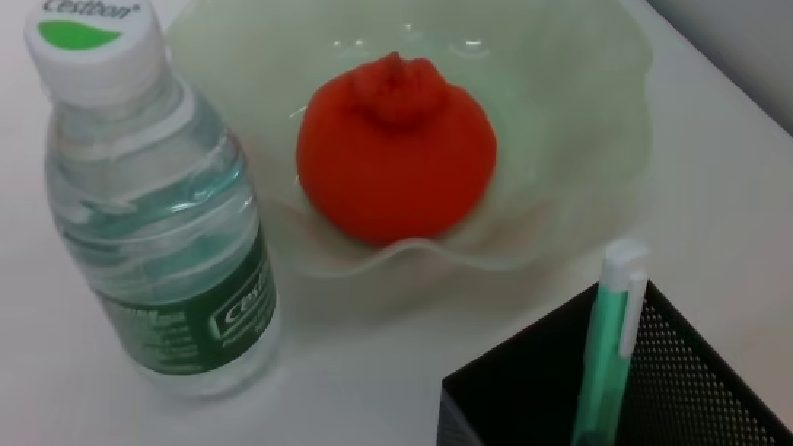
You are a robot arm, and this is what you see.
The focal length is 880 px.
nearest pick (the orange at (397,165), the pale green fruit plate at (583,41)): orange
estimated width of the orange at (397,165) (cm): 8
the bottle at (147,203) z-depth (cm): 26
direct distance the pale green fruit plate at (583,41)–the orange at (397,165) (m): 0.13
